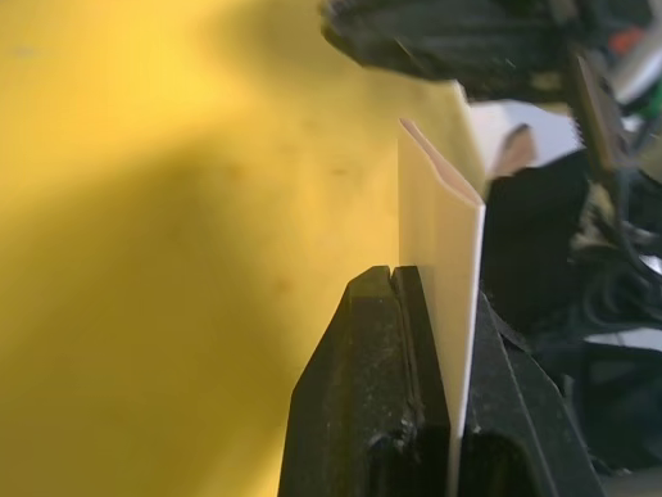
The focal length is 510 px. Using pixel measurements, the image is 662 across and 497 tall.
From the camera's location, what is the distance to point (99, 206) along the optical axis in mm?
111

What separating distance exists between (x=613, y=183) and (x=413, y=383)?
0.123m

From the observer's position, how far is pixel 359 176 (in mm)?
217

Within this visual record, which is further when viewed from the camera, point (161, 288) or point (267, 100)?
point (267, 100)

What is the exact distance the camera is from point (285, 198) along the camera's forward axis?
0.555 feet

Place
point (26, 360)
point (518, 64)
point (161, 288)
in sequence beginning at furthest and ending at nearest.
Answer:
1. point (518, 64)
2. point (161, 288)
3. point (26, 360)

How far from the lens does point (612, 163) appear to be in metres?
0.149

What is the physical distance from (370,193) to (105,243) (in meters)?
0.132

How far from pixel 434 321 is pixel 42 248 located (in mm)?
76

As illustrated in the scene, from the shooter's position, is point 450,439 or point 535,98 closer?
point 450,439

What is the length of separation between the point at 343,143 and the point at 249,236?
7.9 cm

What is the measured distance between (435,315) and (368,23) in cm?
8.9

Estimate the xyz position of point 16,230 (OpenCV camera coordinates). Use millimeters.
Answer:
(-58, -3, 96)

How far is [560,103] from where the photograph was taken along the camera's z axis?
16.1cm

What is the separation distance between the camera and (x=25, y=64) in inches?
4.13

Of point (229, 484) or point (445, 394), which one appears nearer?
point (445, 394)

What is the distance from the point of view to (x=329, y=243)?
0.186 m

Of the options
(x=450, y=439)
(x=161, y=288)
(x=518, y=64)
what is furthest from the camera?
(x=518, y=64)

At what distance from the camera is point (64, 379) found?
0.098 metres

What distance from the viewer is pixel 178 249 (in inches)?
4.97

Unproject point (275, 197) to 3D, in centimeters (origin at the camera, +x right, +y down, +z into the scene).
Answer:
(-1.8, -1.6, 16.5)

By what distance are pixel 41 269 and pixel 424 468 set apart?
0.079 m

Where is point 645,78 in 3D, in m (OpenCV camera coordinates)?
(0.108, -0.058, 0.165)
